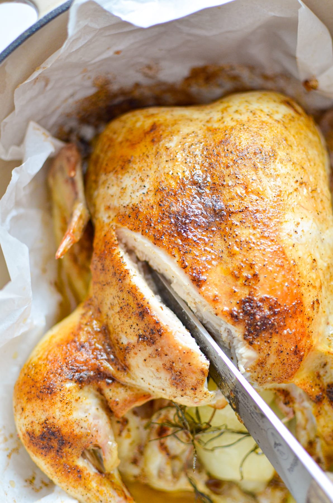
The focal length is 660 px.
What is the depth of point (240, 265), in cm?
34.1
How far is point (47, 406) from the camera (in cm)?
36.7
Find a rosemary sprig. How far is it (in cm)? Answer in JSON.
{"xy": [195, 430], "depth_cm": 40.3}
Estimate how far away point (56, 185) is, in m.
0.424
